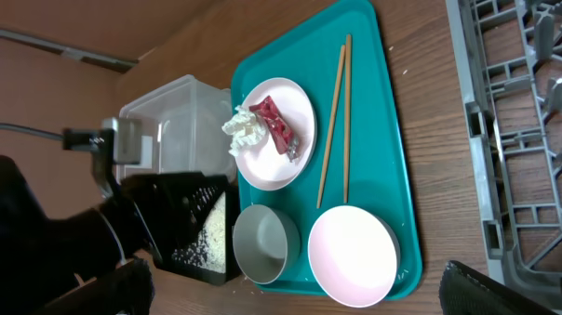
The correct sideways move for the gripper to avoid the plate seen at [267, 168] is to the right.
Horizontally, the gripper falls on this side of the red wrapper in the photo: right
Sliding the red wrapper over to the plate seen at [267, 168] would move it in the image in this vertical direction: down.
